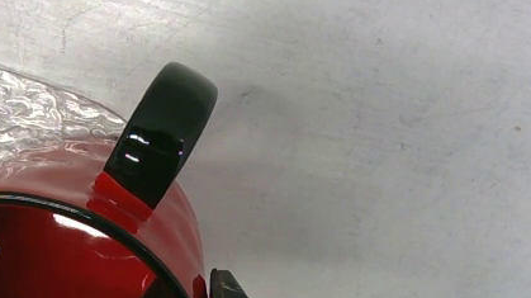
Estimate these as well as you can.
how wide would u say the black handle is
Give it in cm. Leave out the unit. 1.4
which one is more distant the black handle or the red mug red mug
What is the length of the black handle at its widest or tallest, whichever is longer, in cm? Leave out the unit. 3.0
